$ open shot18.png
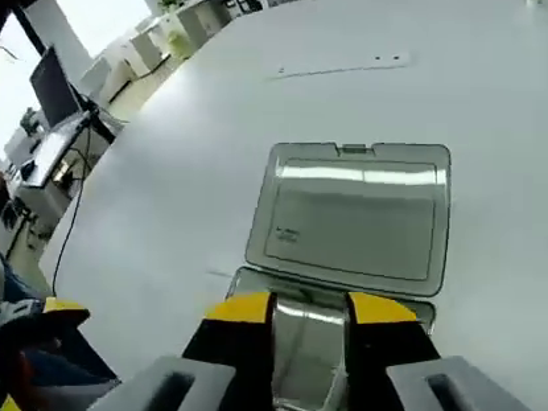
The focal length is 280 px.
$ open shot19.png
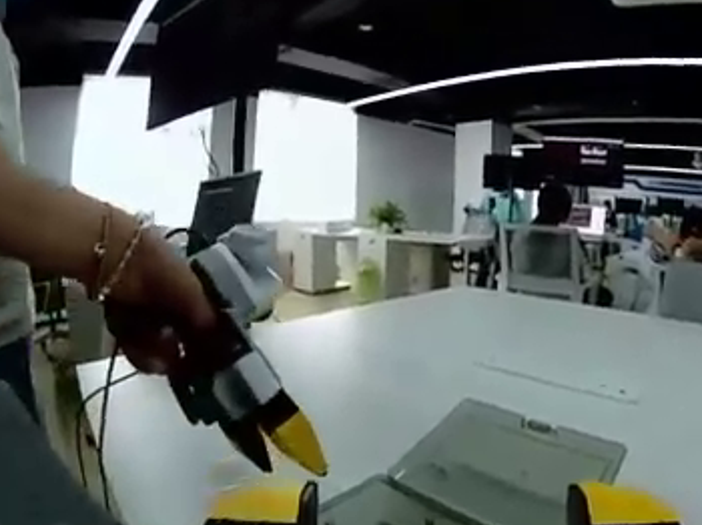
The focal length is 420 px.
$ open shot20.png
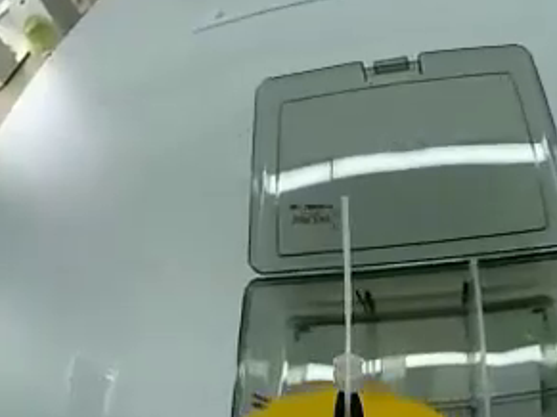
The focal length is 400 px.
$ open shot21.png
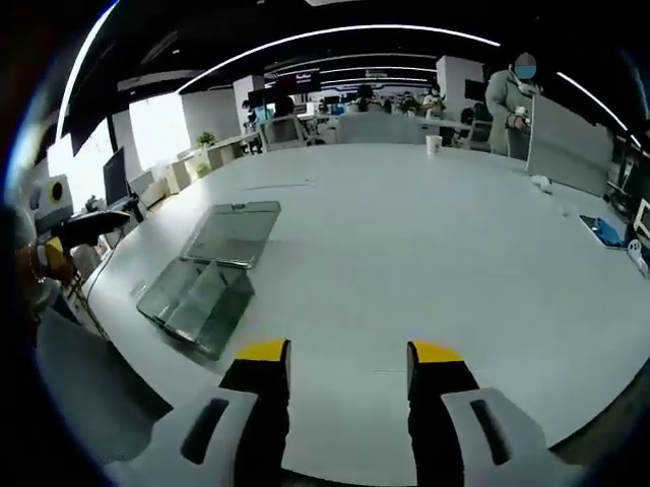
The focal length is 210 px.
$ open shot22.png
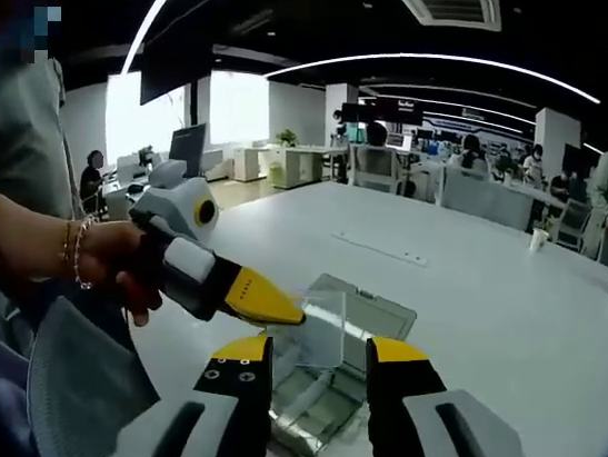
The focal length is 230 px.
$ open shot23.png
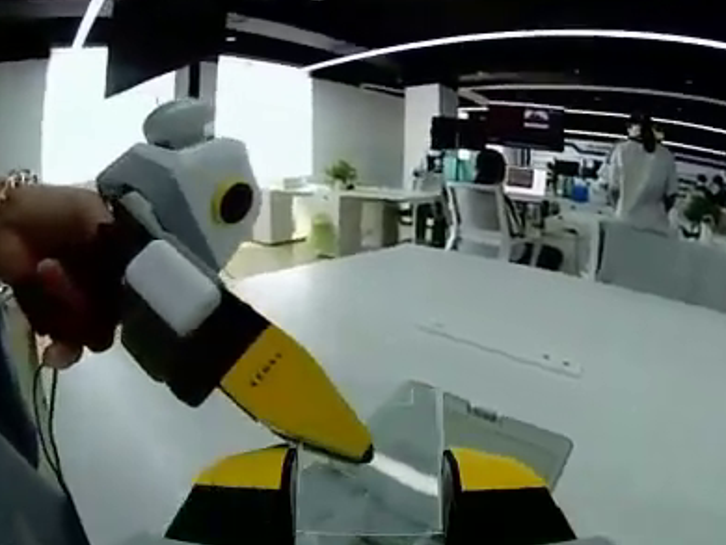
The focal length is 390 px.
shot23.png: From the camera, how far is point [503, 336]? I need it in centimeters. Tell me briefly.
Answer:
Roughly 64.0cm.
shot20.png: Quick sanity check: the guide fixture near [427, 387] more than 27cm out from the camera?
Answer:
no
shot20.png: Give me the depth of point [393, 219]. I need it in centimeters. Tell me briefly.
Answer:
About 19.6cm from the camera.
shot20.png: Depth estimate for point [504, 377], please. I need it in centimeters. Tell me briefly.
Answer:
Close to 16.4cm.
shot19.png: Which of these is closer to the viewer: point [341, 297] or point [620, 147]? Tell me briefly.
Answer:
Point [620, 147], it seems.
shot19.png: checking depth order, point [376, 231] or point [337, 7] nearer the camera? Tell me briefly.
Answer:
The closer one is point [337, 7].
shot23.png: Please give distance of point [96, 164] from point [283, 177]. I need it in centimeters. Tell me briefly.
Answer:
They're about 253.3cm apart.
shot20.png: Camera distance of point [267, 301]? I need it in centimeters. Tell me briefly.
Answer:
Roughly 19.6cm.
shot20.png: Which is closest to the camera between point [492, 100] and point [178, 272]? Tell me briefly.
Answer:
Going with point [492, 100].
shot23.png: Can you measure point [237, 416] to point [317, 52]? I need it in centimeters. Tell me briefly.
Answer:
558.3cm
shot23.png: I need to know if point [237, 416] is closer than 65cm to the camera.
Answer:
yes
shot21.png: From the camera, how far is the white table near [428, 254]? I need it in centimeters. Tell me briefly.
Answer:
Around 29.4cm.
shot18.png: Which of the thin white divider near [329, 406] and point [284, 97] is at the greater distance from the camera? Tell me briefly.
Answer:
Point [284, 97] is more distant.
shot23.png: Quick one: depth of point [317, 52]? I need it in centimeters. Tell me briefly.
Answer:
About 490.4cm from the camera.
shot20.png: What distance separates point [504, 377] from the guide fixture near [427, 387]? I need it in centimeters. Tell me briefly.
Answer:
Somewhere around 4.0cm.
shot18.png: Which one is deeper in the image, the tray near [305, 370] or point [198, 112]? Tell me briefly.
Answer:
Point [198, 112].
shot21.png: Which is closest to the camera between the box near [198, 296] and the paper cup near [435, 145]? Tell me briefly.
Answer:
Should be the box.
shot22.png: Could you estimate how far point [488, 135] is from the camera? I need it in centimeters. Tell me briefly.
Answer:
Somewhere near 421.1cm.
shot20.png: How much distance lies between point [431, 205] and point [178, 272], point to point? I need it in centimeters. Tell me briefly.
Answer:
The distance is about 17.7cm.
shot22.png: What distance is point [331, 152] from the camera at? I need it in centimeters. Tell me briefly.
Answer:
Point [331, 152] sits about 376.7cm away.
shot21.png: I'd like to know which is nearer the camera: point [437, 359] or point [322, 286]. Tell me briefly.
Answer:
point [437, 359]
